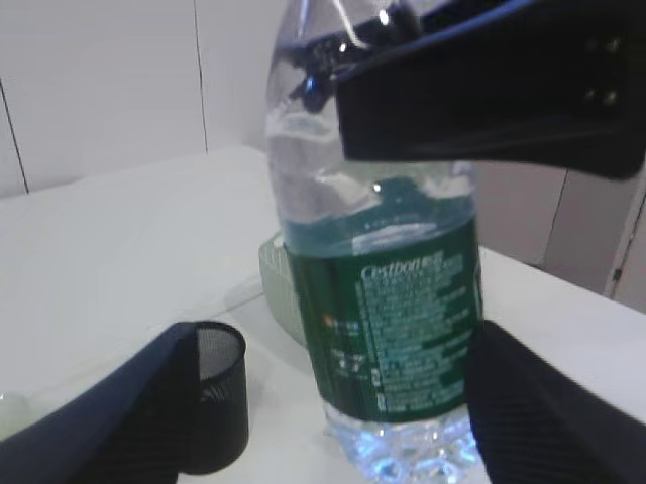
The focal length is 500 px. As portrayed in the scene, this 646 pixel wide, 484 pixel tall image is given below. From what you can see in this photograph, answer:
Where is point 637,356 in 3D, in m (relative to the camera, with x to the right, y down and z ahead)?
(0.372, 0.155, 0.592)

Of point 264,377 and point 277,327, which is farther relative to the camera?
point 277,327

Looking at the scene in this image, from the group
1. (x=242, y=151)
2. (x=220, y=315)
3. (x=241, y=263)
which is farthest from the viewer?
(x=242, y=151)

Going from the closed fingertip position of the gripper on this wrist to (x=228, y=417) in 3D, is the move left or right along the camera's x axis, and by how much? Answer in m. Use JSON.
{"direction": "left", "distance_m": 0.084}

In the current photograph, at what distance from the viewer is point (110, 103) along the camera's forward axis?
3.440 ft

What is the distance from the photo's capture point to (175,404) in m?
0.103

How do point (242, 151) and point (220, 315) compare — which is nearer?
point (220, 315)

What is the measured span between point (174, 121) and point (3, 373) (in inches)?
28.82

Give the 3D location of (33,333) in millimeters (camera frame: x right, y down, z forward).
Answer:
(-352, 131, 609)

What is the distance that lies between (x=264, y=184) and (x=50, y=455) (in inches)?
39.80

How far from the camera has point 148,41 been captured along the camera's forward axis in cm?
104.8

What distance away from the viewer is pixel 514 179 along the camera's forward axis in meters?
1.955

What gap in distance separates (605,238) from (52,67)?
1646 mm

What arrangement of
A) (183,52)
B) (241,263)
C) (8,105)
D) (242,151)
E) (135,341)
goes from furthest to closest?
1. (242,151)
2. (183,52)
3. (8,105)
4. (241,263)
5. (135,341)

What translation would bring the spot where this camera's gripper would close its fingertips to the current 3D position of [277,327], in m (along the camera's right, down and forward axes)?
(-0.060, 0.097, 0.506)

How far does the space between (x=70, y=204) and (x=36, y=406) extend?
0.537 metres

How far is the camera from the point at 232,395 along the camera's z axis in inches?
16.79

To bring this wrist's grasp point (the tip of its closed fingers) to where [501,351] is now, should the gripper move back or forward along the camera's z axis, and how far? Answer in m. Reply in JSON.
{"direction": "back", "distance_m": 0.022}

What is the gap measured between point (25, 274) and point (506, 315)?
26.68 inches

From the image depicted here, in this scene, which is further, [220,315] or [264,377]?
[220,315]

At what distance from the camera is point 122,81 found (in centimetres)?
104.6

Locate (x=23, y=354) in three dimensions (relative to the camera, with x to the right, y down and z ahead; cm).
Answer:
(-34.3, 14.8, 57.4)

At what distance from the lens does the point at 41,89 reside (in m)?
0.955

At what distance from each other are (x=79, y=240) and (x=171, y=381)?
0.811 metres

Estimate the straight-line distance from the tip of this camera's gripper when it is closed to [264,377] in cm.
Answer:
45.2

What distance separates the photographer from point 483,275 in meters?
0.750

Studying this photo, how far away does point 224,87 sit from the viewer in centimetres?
120.9
